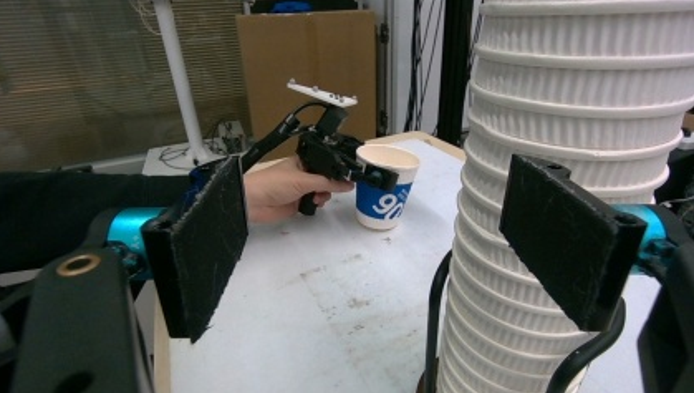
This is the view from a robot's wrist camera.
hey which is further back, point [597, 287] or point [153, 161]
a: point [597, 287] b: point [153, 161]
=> b: point [153, 161]
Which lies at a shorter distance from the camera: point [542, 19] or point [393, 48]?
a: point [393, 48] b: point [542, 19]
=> b: point [542, 19]
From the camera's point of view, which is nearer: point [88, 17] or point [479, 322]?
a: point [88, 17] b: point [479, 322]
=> b: point [479, 322]
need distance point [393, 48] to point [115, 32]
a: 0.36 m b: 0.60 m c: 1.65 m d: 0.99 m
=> c: 1.65 m
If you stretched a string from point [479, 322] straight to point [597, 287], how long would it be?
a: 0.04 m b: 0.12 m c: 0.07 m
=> b: 0.12 m
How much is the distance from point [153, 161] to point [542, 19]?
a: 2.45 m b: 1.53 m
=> a: 2.45 m
